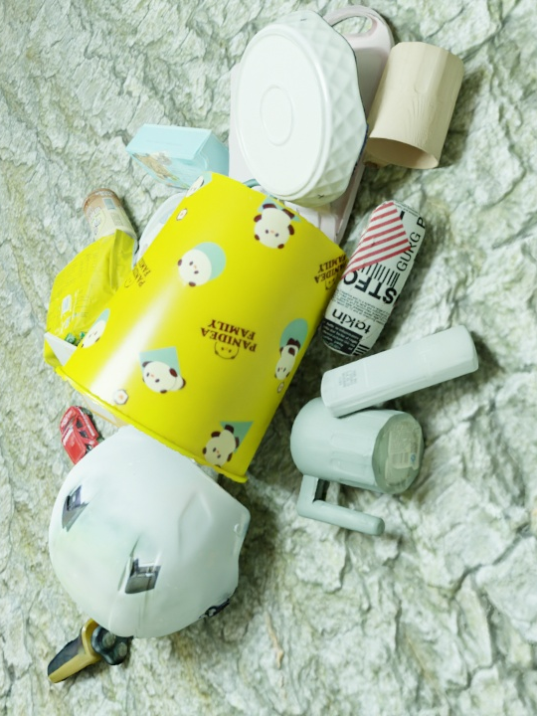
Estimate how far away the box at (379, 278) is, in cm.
94.5
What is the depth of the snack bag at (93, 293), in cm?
129.1
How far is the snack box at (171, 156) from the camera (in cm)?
122.8
